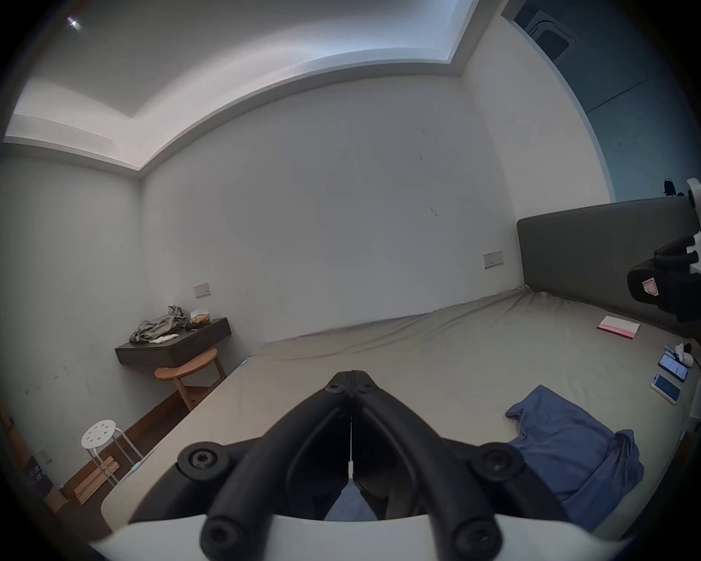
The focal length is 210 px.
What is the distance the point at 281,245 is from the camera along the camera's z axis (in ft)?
4.468

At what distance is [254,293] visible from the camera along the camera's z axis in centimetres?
141.4

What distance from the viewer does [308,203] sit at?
1319 millimetres

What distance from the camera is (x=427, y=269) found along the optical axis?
1.326m

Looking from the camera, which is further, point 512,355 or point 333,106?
point 333,106

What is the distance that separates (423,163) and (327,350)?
1337 millimetres

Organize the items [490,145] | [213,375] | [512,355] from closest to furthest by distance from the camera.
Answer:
1. [512,355]
2. [490,145]
3. [213,375]

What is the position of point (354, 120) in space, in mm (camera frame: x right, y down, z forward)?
(30, -1134, 1228)

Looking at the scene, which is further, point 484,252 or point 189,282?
point 189,282

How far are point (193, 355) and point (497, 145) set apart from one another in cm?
257.0

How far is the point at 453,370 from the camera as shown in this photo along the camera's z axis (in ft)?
2.214

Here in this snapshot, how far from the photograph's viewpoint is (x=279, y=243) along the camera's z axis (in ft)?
4.463

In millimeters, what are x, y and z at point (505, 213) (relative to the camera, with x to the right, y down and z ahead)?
(1142, -493, 1239)

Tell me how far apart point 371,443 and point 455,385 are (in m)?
0.674

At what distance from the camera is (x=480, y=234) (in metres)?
1.274

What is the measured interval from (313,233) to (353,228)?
0.863ft

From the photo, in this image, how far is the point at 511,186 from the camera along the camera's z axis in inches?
46.44

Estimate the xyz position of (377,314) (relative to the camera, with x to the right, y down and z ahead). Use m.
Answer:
(0.176, 0.223, 1.378)

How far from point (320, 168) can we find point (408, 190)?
1.960ft

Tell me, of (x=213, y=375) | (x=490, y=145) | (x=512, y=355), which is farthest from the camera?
(x=213, y=375)

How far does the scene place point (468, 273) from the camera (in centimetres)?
131.0

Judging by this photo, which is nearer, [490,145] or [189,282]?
[490,145]

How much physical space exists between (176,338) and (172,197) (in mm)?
1264
